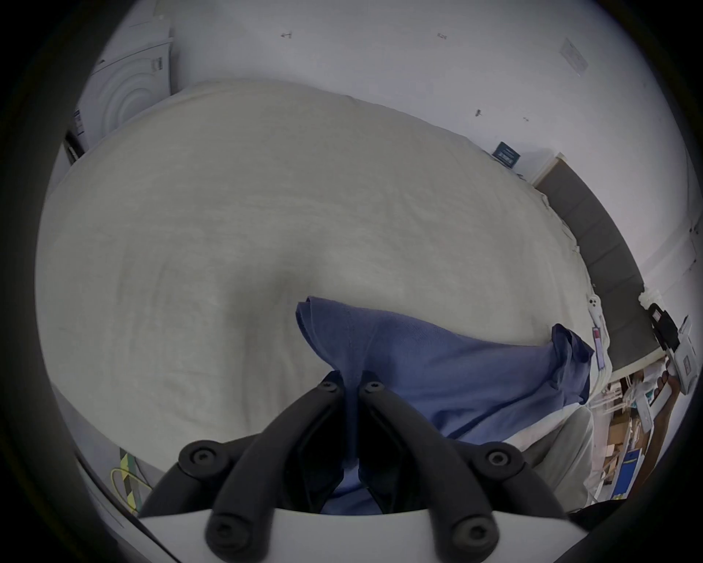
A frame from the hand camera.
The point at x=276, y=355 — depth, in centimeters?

It's 17.0 cm away.

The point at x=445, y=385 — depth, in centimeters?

It's 18.5 cm away.

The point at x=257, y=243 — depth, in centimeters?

It's 21.4 cm away.

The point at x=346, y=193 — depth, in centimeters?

It's 28.8 cm away.

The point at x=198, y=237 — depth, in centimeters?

It's 19.5 cm away.

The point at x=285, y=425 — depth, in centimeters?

It's 6.0 cm away.

